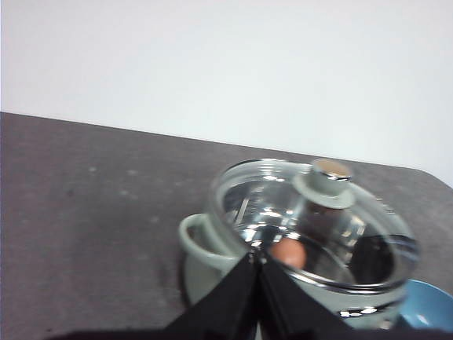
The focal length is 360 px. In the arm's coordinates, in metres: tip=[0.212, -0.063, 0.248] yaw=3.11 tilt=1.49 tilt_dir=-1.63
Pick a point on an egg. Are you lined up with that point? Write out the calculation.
Egg: at (289, 254)
Where the gripper would land, going straight down: below the image
Gap right in the image ≈ 0.081 m
Gap up in the image ≈ 0.228 m
Image right, in the arm's axes = (cos(yaw), sin(yaw)) = (cos(3.11), sin(3.11)) = (-1.000, 0.032)
Image up, in the arm's axes = (-sin(yaw), cos(yaw)) = (-0.032, -1.000)
Move = gap right × image right + gap up × image up = 0.081 × (-1.000, 0.032) + 0.228 × (-0.032, -1.000) = (-0.088, -0.225) m
Target = tip + move = (0.212, -0.063) + (-0.088, -0.225) = (0.124, -0.288) m
Distance to move = √((-0.088)² + (-0.225)²) = 0.242 m
Lined up (within 0.02 m)? 0.242 ≥ 0.02, so no
